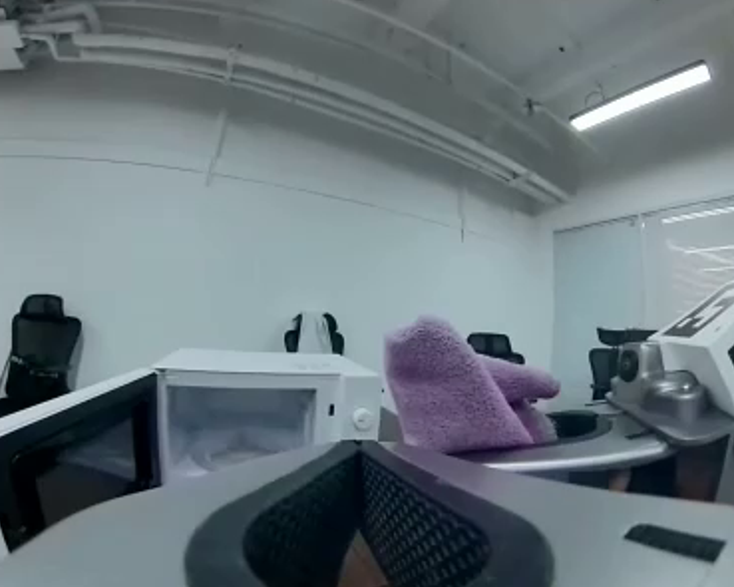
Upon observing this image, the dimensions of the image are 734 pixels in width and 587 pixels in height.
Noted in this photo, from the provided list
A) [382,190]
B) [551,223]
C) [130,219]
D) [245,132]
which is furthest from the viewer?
[551,223]

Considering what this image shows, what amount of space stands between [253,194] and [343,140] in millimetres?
996

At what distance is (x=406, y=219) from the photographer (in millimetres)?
2810

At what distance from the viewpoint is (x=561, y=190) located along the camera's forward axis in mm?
3183

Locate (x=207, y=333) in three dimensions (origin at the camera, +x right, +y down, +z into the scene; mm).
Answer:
(-1132, 285, 1973)

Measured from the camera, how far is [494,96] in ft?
9.01

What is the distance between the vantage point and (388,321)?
262.6cm

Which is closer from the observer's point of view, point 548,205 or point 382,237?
point 382,237

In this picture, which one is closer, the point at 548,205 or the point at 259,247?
the point at 259,247

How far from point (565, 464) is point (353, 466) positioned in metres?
0.08

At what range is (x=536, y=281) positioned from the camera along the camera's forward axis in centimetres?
363.4

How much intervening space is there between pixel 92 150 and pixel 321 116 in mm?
1927

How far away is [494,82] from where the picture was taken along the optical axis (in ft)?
8.64

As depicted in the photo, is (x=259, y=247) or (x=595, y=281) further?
(x=595, y=281)

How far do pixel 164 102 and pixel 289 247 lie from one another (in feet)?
5.29

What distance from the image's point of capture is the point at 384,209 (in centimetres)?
271.4

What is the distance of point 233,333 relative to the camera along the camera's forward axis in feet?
6.74

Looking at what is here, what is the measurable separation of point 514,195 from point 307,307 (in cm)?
303.0

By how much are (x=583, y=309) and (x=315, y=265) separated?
9.875ft

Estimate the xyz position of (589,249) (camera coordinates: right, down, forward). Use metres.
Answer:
(2.577, -0.505, 3.040)

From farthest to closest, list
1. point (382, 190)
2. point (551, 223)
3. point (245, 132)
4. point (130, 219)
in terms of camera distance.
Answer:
point (551, 223), point (382, 190), point (245, 132), point (130, 219)

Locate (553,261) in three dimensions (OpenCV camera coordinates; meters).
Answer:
(2.349, -0.399, 3.453)

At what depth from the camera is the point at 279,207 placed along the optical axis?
7.485 ft
